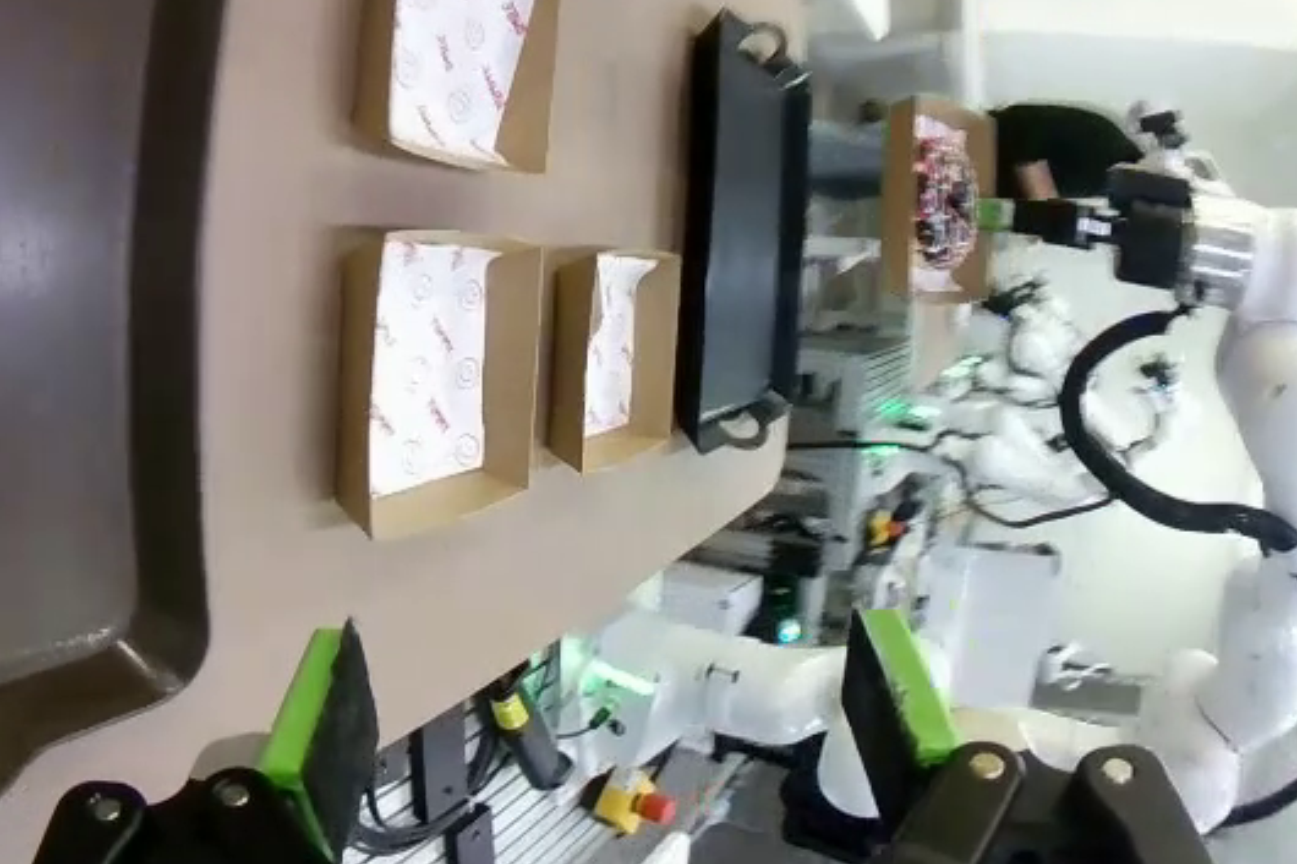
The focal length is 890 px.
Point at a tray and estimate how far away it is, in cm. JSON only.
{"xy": [750, 91], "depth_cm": 83.0}
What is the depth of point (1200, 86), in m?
3.40
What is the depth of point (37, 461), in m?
0.26
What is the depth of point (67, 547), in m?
0.28
